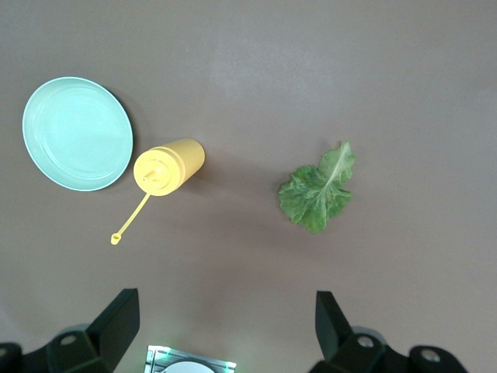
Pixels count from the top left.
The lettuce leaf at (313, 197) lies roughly 39.6 cm from the fingertips.
